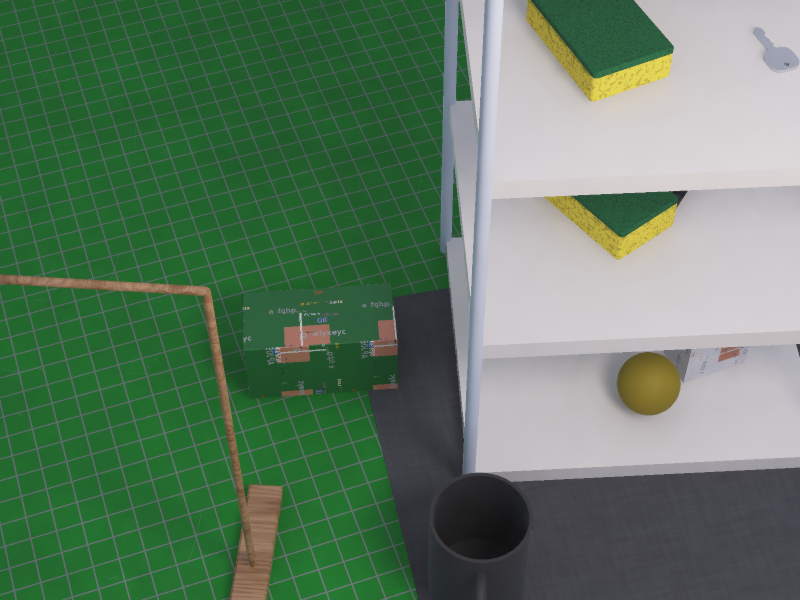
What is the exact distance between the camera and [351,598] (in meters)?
1.256

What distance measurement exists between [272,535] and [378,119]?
1.738 feet

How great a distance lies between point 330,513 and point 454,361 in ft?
0.654

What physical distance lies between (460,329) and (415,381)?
2.63 inches

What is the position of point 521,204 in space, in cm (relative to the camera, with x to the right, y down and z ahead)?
(10.3, -8.1, 125.9)

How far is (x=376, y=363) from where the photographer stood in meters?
1.356

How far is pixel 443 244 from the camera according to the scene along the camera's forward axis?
148.4cm

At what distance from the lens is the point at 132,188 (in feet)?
5.106

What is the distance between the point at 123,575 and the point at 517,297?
0.415 metres

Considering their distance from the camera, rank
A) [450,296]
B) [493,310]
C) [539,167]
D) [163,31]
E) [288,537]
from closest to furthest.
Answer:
[539,167] → [493,310] → [288,537] → [450,296] → [163,31]

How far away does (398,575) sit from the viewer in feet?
4.166

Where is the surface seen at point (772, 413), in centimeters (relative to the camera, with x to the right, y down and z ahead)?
(33.8, 10.3, 134.8)

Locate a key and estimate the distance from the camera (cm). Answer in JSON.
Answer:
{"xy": [776, 55], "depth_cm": 109.4}

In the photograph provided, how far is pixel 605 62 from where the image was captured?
1.053 meters

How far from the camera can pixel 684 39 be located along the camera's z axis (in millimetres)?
1111

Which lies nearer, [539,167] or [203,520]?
[539,167]

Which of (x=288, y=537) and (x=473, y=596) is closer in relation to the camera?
(x=473, y=596)

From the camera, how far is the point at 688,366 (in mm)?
1349
